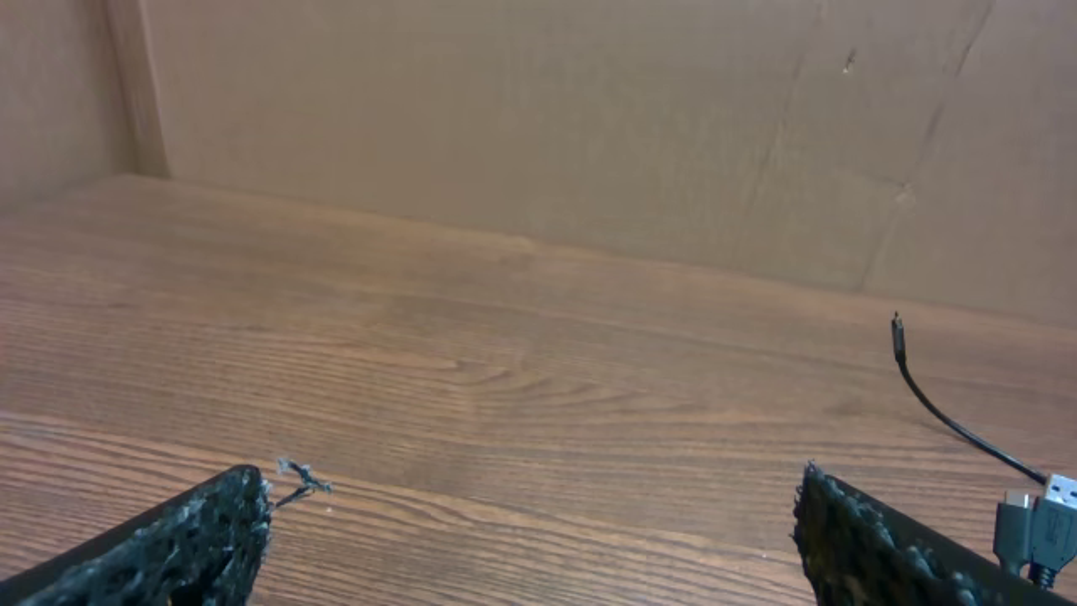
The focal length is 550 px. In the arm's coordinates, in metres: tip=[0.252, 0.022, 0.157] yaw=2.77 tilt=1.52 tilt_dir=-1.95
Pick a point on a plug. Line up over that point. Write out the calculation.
Plug: pixel (1050, 495)
Going straight down, the gripper lands: below the picture
Gap right in the picture ≈ 0.240 m
Gap up in the picture ≈ 0.102 m
Picture right, in the arm's axes = (cos(yaw), sin(yaw)) = (cos(2.77), sin(2.77)) = (-0.932, 0.363)
Picture up, in the arm's axes = (-sin(yaw), cos(yaw)) = (-0.363, -0.932)
Move = gap right × picture right + gap up × picture up = 0.240 × (-0.932, 0.363) + 0.102 × (-0.363, -0.932) = (-0.261, -0.008) m
Goal = tip + move = (0.252, 0.022) + (-0.261, -0.008) = (-0.009, 0.014) m
Distance to move = √((-0.261)² + (-0.008)²) = 0.261 m
Lined up already (within 0.02 m)? 0.261 ≥ 0.02, so no
